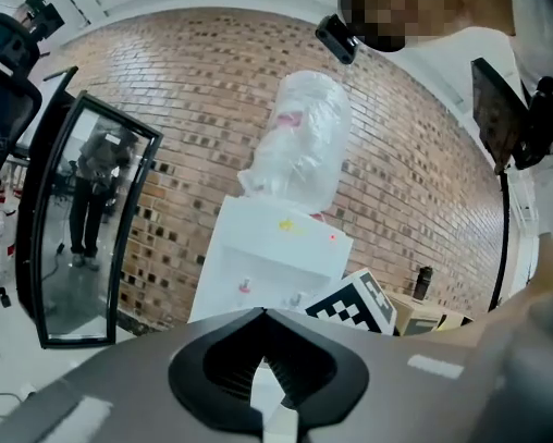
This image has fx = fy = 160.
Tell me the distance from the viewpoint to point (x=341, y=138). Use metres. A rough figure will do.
Approx. 0.42 metres
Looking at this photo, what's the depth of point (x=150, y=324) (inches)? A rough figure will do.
Approx. 24 inches
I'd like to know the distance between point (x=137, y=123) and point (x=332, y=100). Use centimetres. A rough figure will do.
Approx. 66 centimetres
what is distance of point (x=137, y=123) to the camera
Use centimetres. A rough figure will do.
Approx. 44 centimetres
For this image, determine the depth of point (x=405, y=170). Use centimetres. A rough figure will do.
Approx. 85 centimetres
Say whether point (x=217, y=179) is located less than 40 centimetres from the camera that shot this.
No
